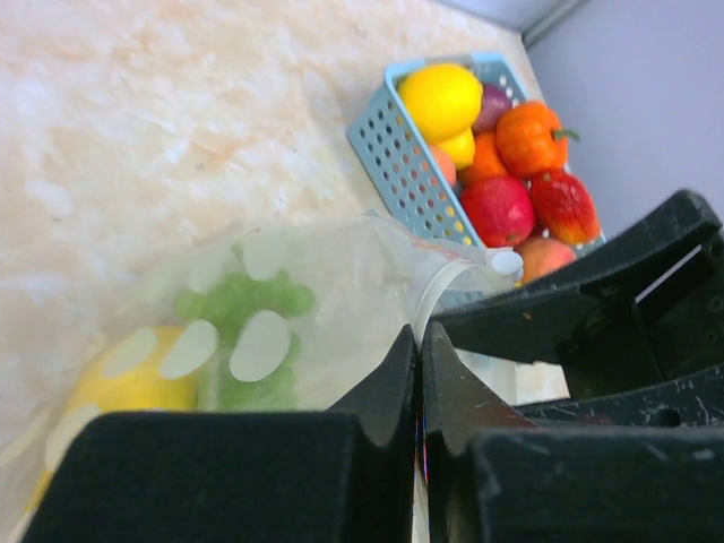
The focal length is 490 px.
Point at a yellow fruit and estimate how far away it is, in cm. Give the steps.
Pixel: (440, 91)
Edges: (410, 117), (478, 80)
Span in the image = √((478 − 410)² + (117 − 80)²) = 77 px
Physical span ≈ 7.0 cm
Distance from the camera = focal length × physical span ÷ span in the image = 490 × 7.0 ÷ 77 = 44.5 cm
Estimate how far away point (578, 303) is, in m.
0.201
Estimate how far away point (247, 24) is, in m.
0.437
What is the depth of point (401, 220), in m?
0.462
